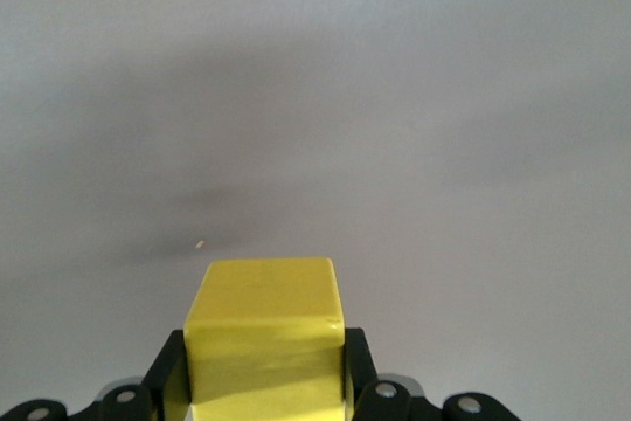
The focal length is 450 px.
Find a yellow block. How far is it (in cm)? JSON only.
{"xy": [267, 353], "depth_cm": 13.6}
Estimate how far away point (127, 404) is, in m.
0.110
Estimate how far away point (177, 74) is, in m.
0.335
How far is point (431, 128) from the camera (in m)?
0.348
